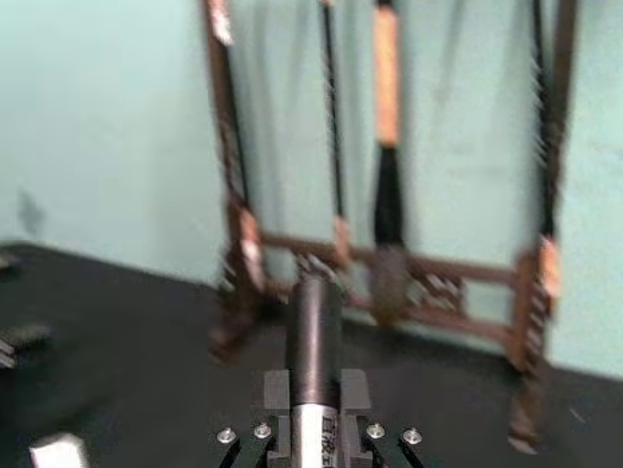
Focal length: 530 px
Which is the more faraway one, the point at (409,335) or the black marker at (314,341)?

point at (409,335)

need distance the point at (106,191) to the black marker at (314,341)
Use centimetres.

54.5

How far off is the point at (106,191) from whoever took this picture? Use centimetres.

63.9

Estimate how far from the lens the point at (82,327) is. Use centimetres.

53.8

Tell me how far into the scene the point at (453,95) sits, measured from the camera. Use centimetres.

38.5

